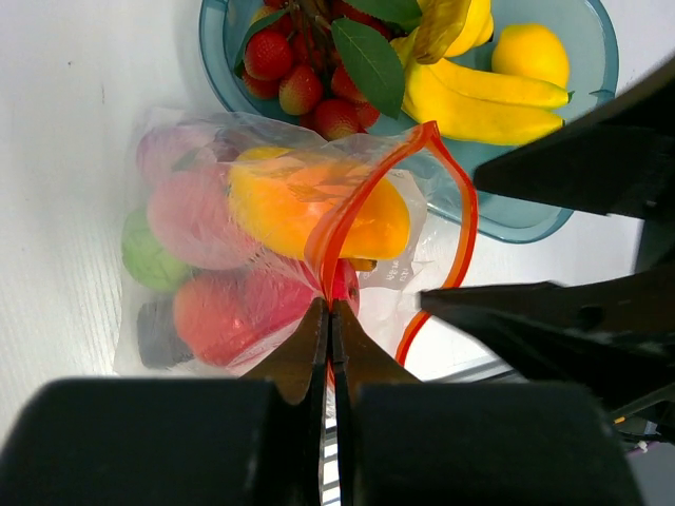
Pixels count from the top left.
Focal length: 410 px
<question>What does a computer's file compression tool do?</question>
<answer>It makes files take up less storage space by encoding their data more efficiently.</answer>
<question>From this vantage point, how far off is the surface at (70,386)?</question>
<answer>1.3 inches</answer>
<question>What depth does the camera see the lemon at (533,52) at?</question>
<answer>15.4 inches</answer>
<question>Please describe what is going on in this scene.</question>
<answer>Dark gripper fingers are holding the edge of a clear plastic bag with a red-orange rim, and the bag has colourful fruit-like items inside. A blue bowl with bananas, a round yellow fruit and red berry-like fruits sits on the white surface behind it. Another pair of dark gripper fingers reaches in from the right.</answer>
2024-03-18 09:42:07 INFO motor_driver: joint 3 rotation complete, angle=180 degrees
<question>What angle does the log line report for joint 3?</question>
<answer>The log line reports an angle of 180 degrees.</answer>
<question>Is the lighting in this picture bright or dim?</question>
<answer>Bright and fairly even</answer>
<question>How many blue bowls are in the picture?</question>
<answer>There is one blue bowl.</answer>
